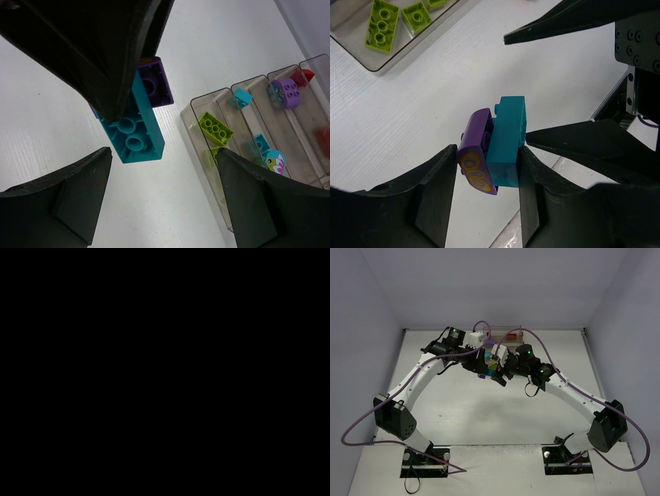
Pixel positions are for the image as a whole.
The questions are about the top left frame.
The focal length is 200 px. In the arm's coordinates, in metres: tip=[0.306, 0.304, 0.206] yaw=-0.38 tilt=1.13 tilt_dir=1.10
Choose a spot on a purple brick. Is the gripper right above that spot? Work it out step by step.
Purple brick: at (284, 93)
Going straight down, the gripper lands at: (163, 151)
Error right in the picture ≈ 0.263 m
Error up in the picture ≈ 0.134 m
Picture right, in the arm's axes = (cos(yaw), sin(yaw)) = (cos(-0.38), sin(-0.38)) = (0.929, -0.371)
Picture up, in the arm's axes = (-sin(yaw), cos(yaw)) = (0.371, 0.929)
Move = error right * picture right + error up * picture up = 0.263 * (0.929, -0.371) + 0.134 * (0.371, 0.929) = (0.294, 0.027) m
Target = tip + move = (0.306, 0.304) + (0.294, 0.027) = (0.600, 0.331) m
Distance to move = sqrt(0.294^2 + 0.027^2) = 0.295 m
Lined up (within 0.02 m)? 0.295 >= 0.02, so no
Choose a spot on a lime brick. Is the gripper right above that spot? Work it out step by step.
Lime brick: at (216, 127)
Going straight down, the gripper lands at: (163, 151)
Error right in the picture ≈ 0.129 m
Error up in the picture ≈ 0.066 m
Picture right, in the arm's axes = (cos(yaw), sin(yaw)) = (cos(-0.38), sin(-0.38)) = (0.929, -0.371)
Picture up, in the arm's axes = (-sin(yaw), cos(yaw)) = (0.371, 0.929)
Move = error right * picture right + error up * picture up = 0.129 * (0.929, -0.371) + 0.066 * (0.371, 0.929) = (0.144, 0.013) m
Target = tip + move = (0.306, 0.304) + (0.144, 0.013) = (0.450, 0.317) m
Distance to move = sqrt(0.144^2 + 0.013^2) = 0.145 m
Lined up (within 0.02 m)? 0.145 >= 0.02, so no
